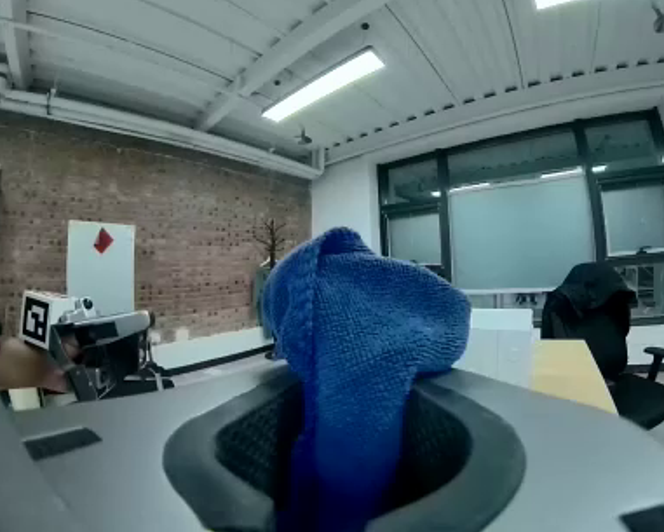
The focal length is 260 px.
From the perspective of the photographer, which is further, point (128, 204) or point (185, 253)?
point (185, 253)

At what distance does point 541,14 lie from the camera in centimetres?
107.5

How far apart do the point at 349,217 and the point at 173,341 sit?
279.1 centimetres

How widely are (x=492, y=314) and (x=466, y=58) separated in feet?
7.398

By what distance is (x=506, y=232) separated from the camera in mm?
2761

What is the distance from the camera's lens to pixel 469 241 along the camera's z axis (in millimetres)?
3059

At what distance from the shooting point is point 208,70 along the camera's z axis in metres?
1.912

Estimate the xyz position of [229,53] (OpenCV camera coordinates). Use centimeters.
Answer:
(-90.5, -175.8, 172.6)

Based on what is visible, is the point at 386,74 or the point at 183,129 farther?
the point at 183,129

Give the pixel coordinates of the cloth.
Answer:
(358,388)

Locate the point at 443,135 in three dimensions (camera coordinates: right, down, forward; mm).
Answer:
(1352, -1560, 2771)

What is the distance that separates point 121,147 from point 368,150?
307.4 cm

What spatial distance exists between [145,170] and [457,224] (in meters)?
3.774

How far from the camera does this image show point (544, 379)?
33.21 inches

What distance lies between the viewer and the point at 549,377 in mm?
842

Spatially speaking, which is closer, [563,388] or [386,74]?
[563,388]

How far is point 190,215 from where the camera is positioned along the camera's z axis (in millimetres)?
2887

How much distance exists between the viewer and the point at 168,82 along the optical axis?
2.001m
